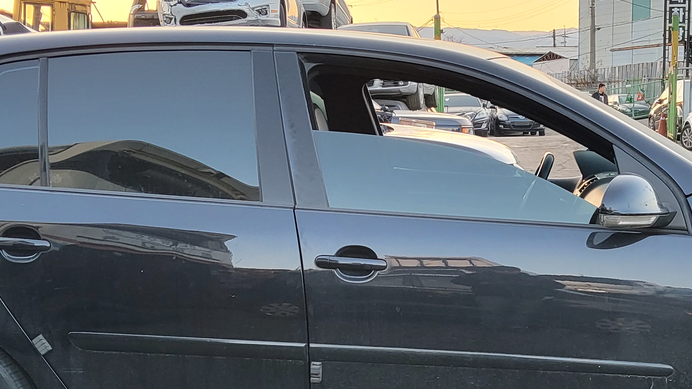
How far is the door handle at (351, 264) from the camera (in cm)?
298.1
